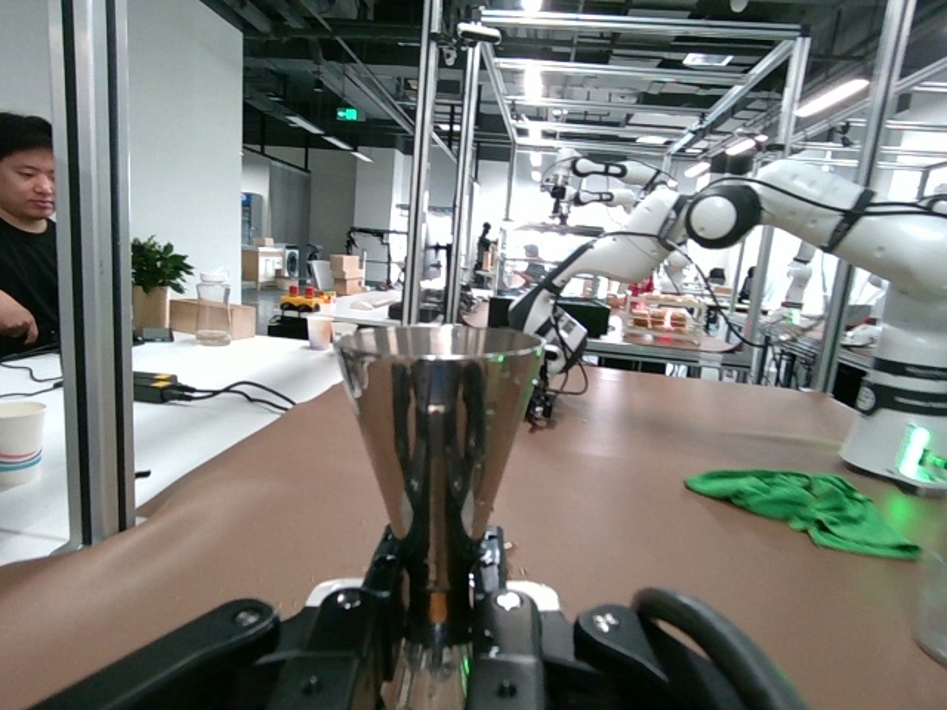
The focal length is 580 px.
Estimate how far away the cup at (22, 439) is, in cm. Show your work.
Physical size: about 9.4 cm
Edges: (22, 401), (22, 481)
Size in the image = 481 - 401 = 80 px
Depth = focal length * physical size / size in the image = 580 * 9.4 / 80 = 68.2 cm
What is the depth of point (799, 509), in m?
0.717
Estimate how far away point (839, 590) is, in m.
0.570
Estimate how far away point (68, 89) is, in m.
0.444
